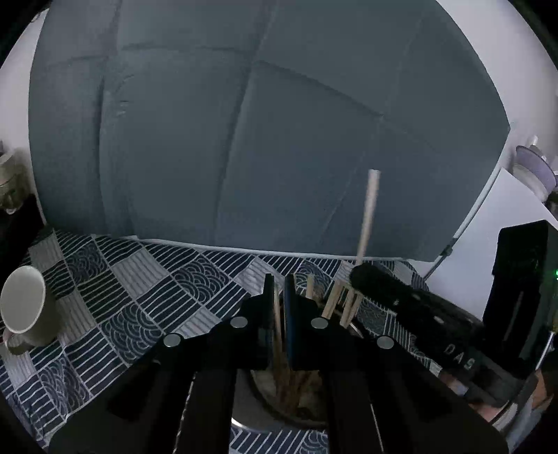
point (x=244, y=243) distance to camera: 0.39 metres
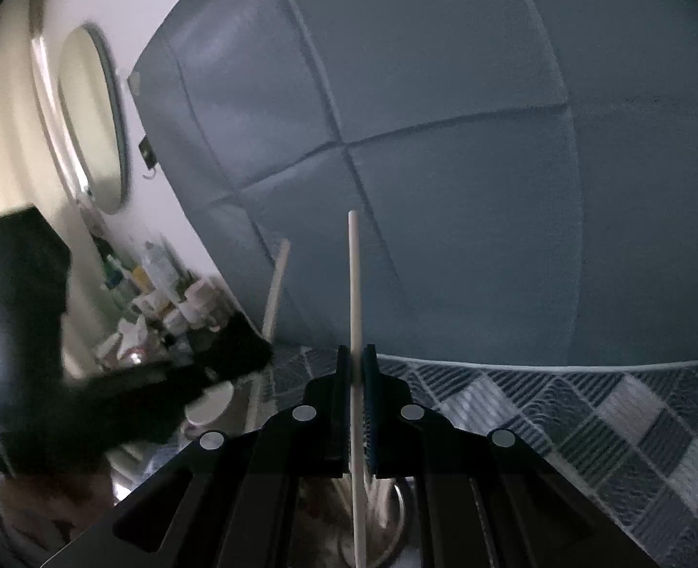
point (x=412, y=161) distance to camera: 0.25 metres
